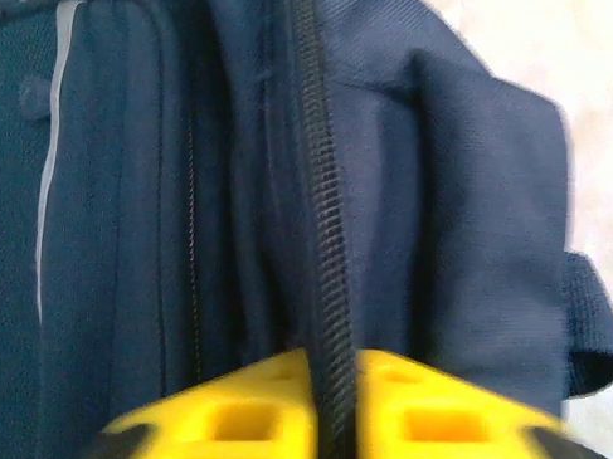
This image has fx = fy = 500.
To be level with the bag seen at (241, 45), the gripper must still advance 47 mm.
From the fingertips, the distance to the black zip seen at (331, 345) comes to 23 mm.
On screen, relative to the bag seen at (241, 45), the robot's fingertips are lower.
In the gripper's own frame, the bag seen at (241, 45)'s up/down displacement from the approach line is 53 mm up.
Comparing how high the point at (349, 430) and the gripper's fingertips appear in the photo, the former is lower.
